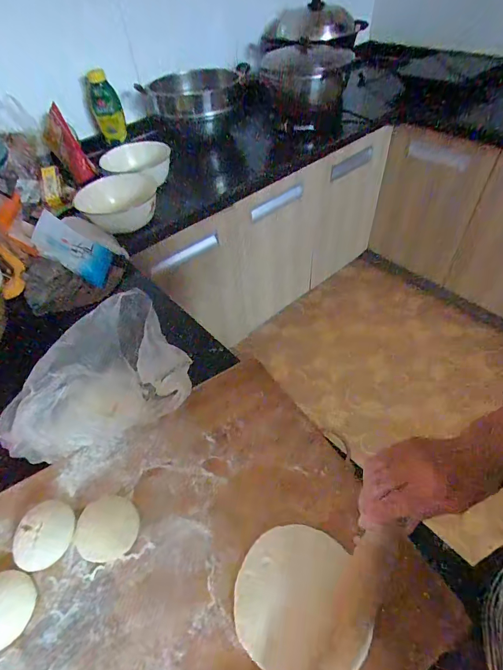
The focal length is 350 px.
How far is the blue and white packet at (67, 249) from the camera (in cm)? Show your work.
Endpoints: (35, 226), (109, 272)
Real size ≈ 17.8 cm
Apparent size = √((109 − 35)² + (272 − 226)²) = 87 px
Distance from the camera = focal length × real size ÷ apparent size = 350 × 17.8 ÷ 87 = 71.6 cm
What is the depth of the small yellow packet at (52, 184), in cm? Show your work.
Endpoints: (50, 165), (53, 208)
Real size ≈ 12.0 cm
Apparent size = √((53 − 50)² + (208 − 165)²) = 43 px
Distance from the camera = focal length × real size ÷ apparent size = 350 × 12.0 ÷ 43 = 97.7 cm
